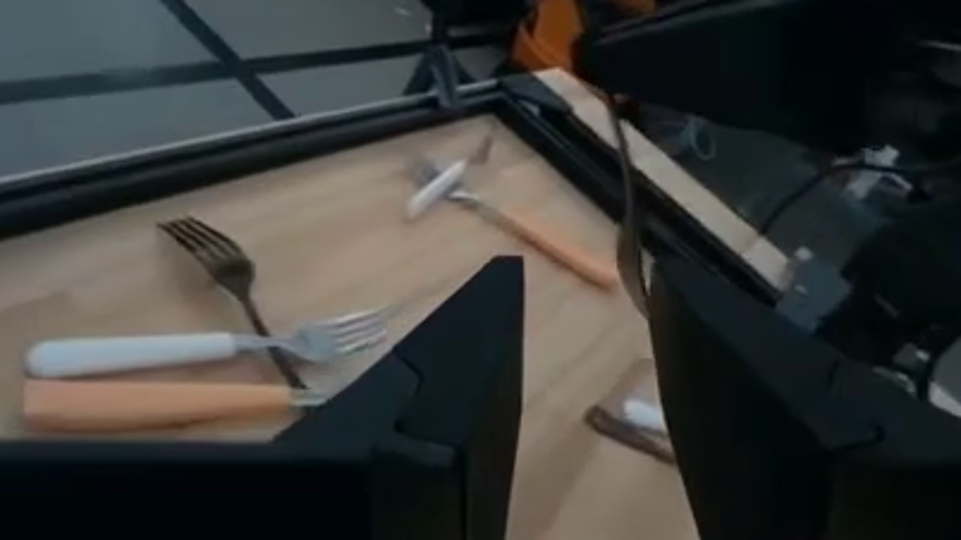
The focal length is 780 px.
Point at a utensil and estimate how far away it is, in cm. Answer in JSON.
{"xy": [60, 359], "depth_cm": 33.6}
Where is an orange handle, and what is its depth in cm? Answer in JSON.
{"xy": [68, 407], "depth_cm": 31.8}
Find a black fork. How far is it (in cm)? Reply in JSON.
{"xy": [204, 242], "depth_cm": 42.2}
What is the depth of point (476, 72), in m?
2.809
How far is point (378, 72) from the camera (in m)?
2.496
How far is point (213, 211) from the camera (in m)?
0.454
